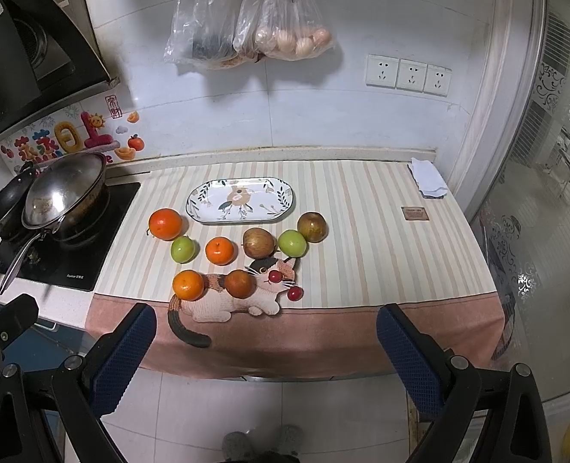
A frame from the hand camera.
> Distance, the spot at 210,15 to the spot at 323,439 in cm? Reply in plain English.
Looks like 145.8 cm.
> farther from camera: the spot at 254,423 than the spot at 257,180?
Yep.
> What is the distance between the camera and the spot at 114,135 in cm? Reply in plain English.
Around 69.9 cm.
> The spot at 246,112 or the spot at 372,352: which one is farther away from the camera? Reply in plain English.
The spot at 246,112 is more distant.
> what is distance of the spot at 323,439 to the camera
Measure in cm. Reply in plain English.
Maybe 88.1 cm.
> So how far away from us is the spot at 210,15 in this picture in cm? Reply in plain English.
The depth is 38.2 cm.
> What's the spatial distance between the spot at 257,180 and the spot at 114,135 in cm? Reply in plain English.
About 51.0 cm, straight-line.
